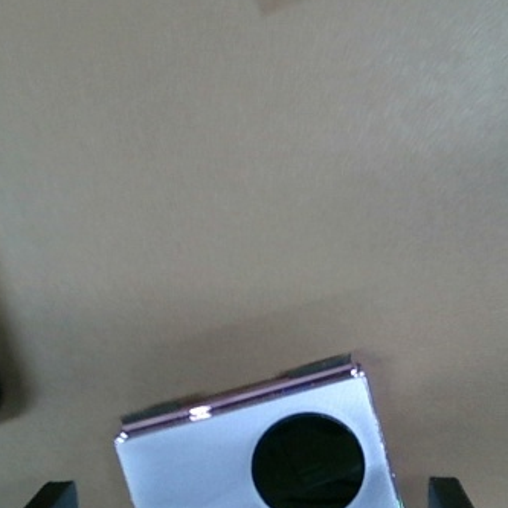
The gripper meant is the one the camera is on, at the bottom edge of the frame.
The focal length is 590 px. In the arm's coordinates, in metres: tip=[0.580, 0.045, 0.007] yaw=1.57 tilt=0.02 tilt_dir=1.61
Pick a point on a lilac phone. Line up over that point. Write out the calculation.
Lilac phone: at (275, 505)
Going straight down, the gripper lands at: (256, 489)
Gap right in the picture ≈ 0.005 m
Gap up in the picture ≈ -0.004 m
Picture right, in the arm's axes = (cos(yaw), sin(yaw)) = (cos(1.57), sin(1.57)) = (0.001, 1.000)
Picture up, in the arm's axes = (-sin(yaw), cos(yaw)) = (-1.000, 0.001)
Move = gap right × picture right + gap up × picture up = 0.005 × (0.001, 1.000) + (-0.004) × (-1.000, 0.001) = (0.004, 0.005) m
Goal = tip + move = (0.580, 0.045) + (0.004, 0.005) = (0.584, 0.050) m
Length of the move = √(0.004² + 0.005²) = 0.006 m
Already lined up (within 0.02 m)? 0.006 < 0.02, so yes
